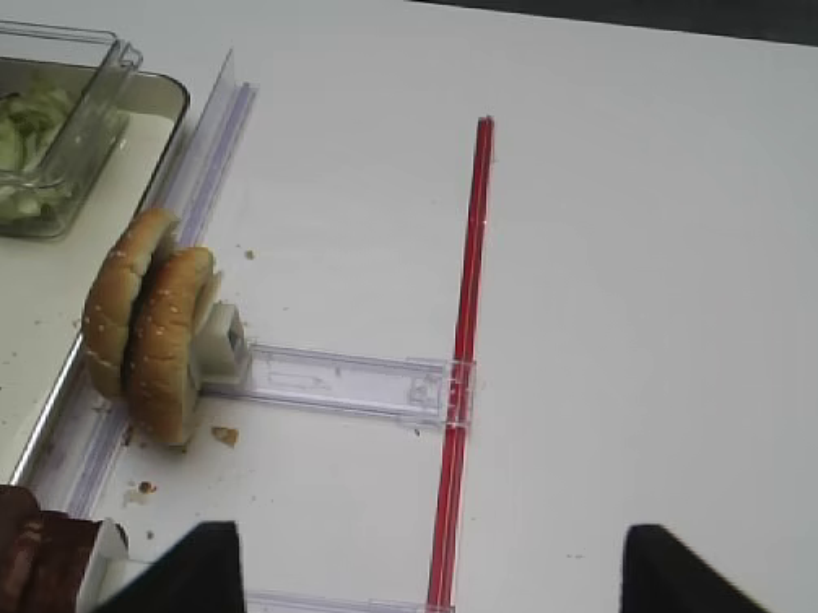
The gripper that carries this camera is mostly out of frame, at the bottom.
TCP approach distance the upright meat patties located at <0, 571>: 13.3 cm
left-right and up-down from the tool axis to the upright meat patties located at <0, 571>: 14.9 cm to the left, 9.4 cm down
